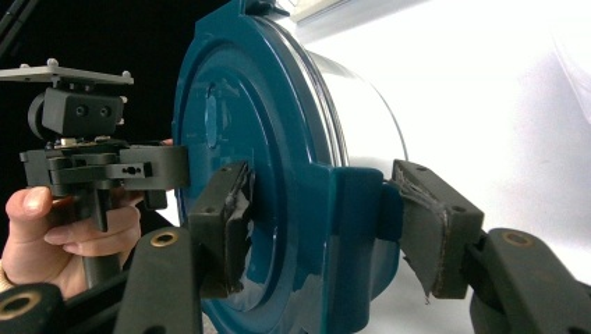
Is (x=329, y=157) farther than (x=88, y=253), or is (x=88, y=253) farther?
(x=88, y=253)

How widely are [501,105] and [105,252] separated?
0.940 feet

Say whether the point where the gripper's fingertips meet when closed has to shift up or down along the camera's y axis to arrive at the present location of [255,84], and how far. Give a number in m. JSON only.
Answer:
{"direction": "up", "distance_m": 0.033}

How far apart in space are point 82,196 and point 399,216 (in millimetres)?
218

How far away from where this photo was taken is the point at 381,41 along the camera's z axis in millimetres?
251

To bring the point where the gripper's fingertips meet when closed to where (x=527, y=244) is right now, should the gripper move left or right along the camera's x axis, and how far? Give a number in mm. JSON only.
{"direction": "right", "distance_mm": 40}

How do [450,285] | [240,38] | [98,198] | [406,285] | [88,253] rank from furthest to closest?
[88,253], [98,198], [406,285], [240,38], [450,285]

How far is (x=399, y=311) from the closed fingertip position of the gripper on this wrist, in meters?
0.09

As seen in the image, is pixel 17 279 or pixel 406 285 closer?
pixel 406 285

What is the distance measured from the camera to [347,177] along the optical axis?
0.07 m

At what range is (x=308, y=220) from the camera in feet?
0.26

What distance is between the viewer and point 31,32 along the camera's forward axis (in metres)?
0.86

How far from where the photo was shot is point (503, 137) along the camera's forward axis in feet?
0.50

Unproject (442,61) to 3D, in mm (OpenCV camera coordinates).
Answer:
(97, -69, 198)

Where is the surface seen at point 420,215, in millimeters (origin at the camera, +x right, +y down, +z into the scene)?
(32, 13, 78)

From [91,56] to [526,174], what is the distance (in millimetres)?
1178

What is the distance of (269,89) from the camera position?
0.300 feet

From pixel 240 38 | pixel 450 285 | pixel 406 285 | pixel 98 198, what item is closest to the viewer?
pixel 450 285

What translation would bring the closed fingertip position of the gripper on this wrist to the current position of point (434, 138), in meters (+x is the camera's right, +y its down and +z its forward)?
(0.073, -0.023, 0.066)

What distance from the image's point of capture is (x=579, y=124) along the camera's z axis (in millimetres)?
132

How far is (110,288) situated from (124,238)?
0.21 m

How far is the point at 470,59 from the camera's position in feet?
0.60

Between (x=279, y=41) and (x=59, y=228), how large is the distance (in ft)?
0.73

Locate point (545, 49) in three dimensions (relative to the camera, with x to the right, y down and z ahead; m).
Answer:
(0.129, -0.060, 0.155)

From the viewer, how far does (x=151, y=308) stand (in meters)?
0.05

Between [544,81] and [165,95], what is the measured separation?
1.16 m

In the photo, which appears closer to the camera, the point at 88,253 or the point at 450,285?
the point at 450,285
